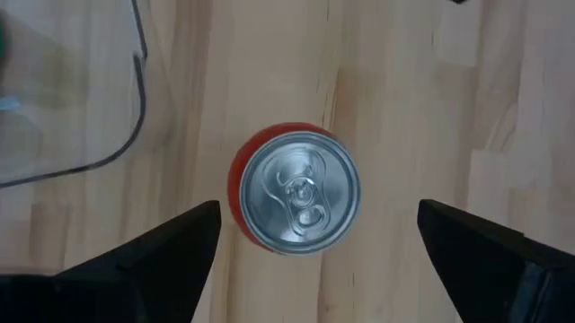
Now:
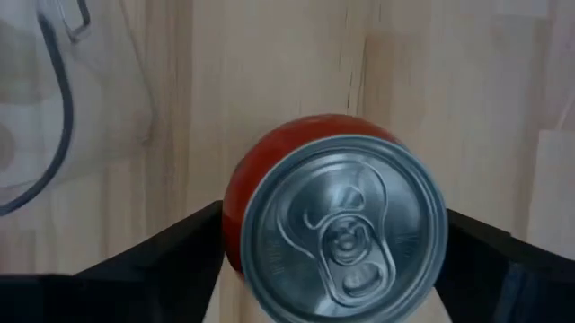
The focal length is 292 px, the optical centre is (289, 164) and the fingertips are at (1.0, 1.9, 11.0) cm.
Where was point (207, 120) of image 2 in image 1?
[214, 127]
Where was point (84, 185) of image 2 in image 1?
[113, 173]
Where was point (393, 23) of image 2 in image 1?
[358, 61]
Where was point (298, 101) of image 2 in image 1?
[283, 116]
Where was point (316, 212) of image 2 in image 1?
[284, 176]
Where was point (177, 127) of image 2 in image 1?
[190, 131]
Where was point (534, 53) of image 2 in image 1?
[466, 91]
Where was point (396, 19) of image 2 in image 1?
[362, 59]
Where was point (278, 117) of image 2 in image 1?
[266, 125]
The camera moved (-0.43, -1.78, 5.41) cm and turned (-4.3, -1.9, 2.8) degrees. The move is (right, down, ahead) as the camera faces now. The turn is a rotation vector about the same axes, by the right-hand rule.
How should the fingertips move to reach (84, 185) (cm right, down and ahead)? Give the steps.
In image 1: (113, 173)
Lens distortion: small
Corrected for the turn = (113, 173) rotated by (4.3, 1.9, -2.8) degrees = (126, 159)
Parallax in x = 126 - 84 = 42 px
Pixels from centre = 126 - 289 = -163 px
Depth = (focal length * move right - pixels from centre * move ahead) / parallax = (292 * (-0.43) - (-163) * 5.41) / 42 = (-125.56 - (-881.83)) / 42 = 756.27 / 42 = 18.0 cm
Right of the camera: about -12.8 cm
Down from the camera: about 1.3 cm
Offset = (right, down, depth) - fingertips = (-12.8, 1.3, 18.0) - (1.0, 1.9, 11.0) = (-13.8, -0.6, 7.0) cm
Between the fingers? no
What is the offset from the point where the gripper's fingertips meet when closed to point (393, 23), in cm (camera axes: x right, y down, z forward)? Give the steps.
In image 1: (358, 61)
Lens distortion: small
Corrected for the turn = (358, 61) rotated by (4.3, 1.9, -2.8) degrees = (365, 31)
Parallax in x = 365 - 393 = -28 px
Pixels from centre = 365 - 289 = 76 px
Depth = (focal length * move right - pixels from centre * move ahead) / parallax = (292 * (-0.43) - 76 * 5.41) / (-28) = (-125.56 - 411.16) / (-28) = -536.72 / (-28) = 19.2 cm
Right of the camera = (x - centre x) * depth / focal length = (393 - 289) * 19.2 / 292 = 6.8 cm
Down from the camera = (y - centre y) * depth / focal length = (23 - 164) * 19.2 / 292 = -9.3 cm
Offset = (right, down, depth) - fingertips = (6.8, -9.3, 19.2) - (1.0, 1.9, 11.0) = (5.8, -11.2, 8.2) cm
Between the fingers? no
